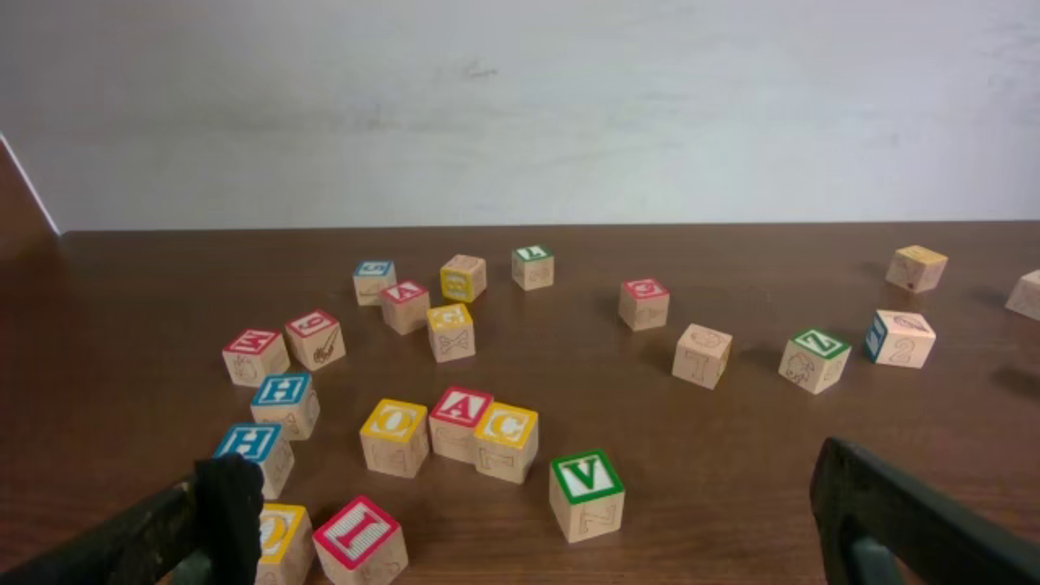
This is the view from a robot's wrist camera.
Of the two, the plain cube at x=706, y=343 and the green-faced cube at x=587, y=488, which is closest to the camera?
The green-faced cube, I think.
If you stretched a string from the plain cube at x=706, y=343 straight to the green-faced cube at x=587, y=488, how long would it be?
Roughly 6.0 inches.
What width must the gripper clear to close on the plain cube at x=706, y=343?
Close to 1.3 inches.
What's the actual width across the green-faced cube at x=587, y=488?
Around 1.5 inches across.
